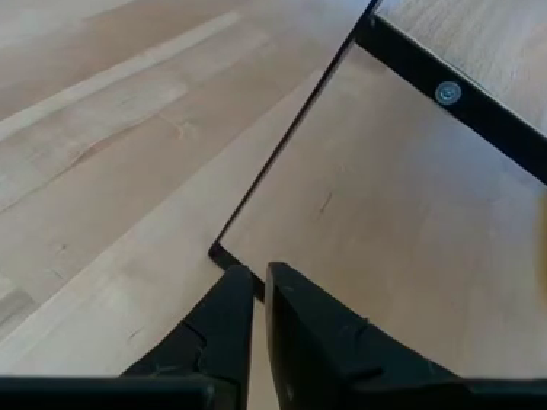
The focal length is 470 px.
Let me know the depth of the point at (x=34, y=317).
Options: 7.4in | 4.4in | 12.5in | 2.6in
7.4in
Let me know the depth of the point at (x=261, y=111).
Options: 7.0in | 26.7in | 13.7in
13.7in
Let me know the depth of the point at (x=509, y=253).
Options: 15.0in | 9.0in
15.0in
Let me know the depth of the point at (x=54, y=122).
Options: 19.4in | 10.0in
10.0in
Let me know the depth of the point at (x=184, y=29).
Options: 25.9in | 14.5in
14.5in
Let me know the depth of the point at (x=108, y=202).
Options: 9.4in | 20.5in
9.4in
